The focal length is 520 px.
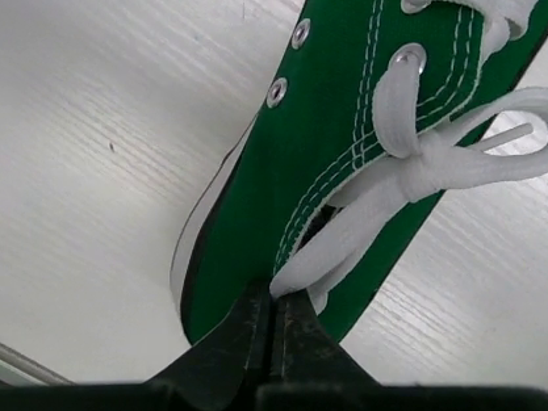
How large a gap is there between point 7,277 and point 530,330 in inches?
9.13

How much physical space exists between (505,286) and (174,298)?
0.476ft

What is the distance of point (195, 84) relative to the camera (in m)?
0.201

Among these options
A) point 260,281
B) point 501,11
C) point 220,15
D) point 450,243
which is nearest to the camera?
point 501,11

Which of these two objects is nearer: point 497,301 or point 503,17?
point 503,17

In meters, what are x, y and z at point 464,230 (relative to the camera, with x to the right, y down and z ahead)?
(0.080, 0.011, 0.213)

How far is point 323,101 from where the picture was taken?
141 millimetres

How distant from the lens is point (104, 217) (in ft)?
0.706

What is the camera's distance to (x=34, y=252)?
0.220 metres

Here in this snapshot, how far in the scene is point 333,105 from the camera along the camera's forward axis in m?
0.138

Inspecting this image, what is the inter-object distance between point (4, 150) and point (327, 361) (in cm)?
17.6

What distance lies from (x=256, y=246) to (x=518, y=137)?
4.62 inches

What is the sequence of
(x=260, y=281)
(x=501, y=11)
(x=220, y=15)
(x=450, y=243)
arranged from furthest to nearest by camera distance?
1. (x=450, y=243)
2. (x=220, y=15)
3. (x=260, y=281)
4. (x=501, y=11)

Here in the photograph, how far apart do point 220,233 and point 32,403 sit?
12.6 centimetres

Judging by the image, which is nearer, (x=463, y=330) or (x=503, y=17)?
(x=503, y=17)

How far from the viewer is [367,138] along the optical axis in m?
0.128

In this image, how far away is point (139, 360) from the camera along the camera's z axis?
0.232m

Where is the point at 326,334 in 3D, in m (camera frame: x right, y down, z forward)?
(0.010, 0.025, 0.099)

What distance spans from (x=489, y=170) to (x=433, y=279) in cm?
11.0

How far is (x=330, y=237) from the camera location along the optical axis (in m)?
0.128

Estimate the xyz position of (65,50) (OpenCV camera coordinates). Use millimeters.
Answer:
(-78, -58, 198)

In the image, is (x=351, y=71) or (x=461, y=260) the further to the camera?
(x=461, y=260)

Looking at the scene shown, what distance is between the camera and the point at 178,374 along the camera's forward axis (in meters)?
0.081
